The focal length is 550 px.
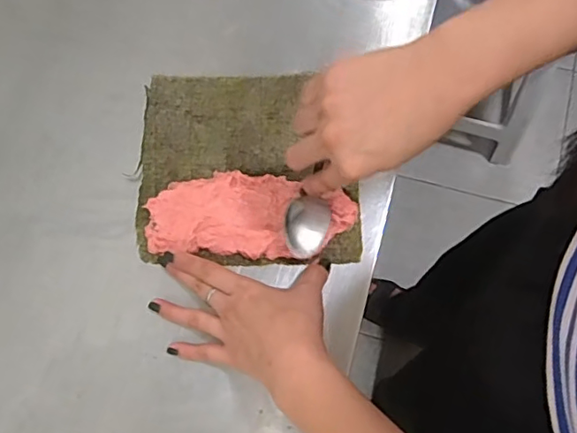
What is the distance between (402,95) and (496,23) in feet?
0.204

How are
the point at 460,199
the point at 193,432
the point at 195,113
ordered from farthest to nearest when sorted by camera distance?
the point at 460,199 > the point at 195,113 > the point at 193,432

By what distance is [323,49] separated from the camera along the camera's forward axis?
547 millimetres

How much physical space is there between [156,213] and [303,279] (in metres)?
0.146

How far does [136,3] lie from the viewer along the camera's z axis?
1.877 ft

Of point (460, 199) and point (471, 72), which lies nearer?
point (471, 72)

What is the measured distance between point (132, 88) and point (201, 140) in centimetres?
9.2

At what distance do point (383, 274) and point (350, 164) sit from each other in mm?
944

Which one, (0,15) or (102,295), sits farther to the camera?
(0,15)

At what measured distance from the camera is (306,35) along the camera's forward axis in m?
0.551

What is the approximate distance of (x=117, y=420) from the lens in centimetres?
43.7

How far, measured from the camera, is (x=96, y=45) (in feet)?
1.807

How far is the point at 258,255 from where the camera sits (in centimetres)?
47.1

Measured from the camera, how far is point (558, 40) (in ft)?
1.008

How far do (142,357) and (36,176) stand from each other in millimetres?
198

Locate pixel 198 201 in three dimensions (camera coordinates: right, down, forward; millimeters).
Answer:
(-79, -13, 480)

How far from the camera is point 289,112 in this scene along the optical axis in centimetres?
51.9

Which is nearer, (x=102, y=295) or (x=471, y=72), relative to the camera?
(x=471, y=72)

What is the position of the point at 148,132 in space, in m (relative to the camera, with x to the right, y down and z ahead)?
(-0.130, -0.077, 0.503)

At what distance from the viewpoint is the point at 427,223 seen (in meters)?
1.323

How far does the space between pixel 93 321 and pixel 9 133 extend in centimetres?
20.0

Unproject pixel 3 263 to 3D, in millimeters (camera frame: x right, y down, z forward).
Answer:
(-255, 42, 480)

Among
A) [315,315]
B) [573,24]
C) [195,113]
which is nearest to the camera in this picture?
[573,24]
